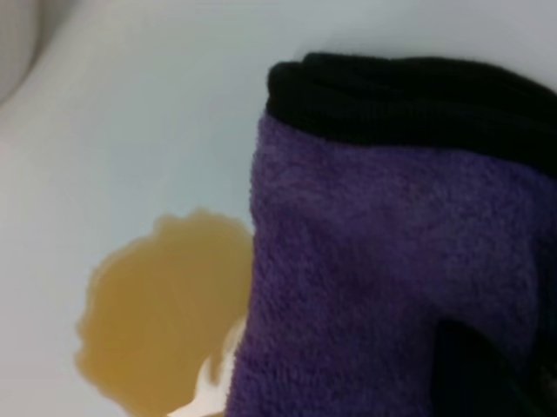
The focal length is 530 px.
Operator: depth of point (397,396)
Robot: Approx. 0.102 meters.
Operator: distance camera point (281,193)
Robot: Approx. 0.116 meters.
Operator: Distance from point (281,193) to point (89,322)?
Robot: Approx. 0.065 meters.
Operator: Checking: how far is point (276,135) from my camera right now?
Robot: Approx. 0.120 meters.
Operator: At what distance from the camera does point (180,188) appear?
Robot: Approx. 0.131 meters.
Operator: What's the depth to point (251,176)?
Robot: Approx. 0.126 meters.
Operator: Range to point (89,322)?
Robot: Approx. 0.140 meters.
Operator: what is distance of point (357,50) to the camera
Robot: Approx. 0.121 meters.
